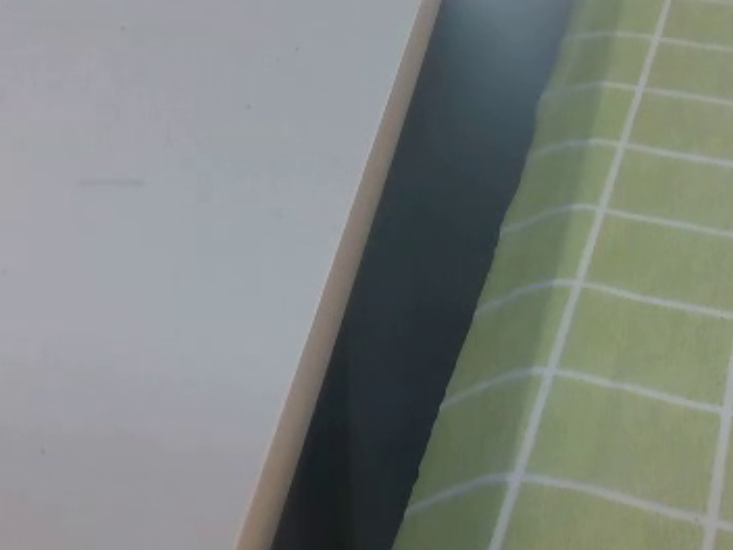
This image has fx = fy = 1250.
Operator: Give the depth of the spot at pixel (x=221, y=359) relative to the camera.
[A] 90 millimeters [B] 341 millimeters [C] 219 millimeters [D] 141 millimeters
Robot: B
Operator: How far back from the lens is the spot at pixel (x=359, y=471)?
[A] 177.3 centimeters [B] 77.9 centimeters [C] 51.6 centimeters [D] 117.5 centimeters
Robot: B
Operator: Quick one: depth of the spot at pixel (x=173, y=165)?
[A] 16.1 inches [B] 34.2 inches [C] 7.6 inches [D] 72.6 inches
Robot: A
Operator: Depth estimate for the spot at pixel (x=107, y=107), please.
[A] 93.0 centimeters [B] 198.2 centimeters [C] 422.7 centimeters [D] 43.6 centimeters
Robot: D
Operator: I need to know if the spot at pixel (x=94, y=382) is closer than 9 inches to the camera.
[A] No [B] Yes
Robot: A
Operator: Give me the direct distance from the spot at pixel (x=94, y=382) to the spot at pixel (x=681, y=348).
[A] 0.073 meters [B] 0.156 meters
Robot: B
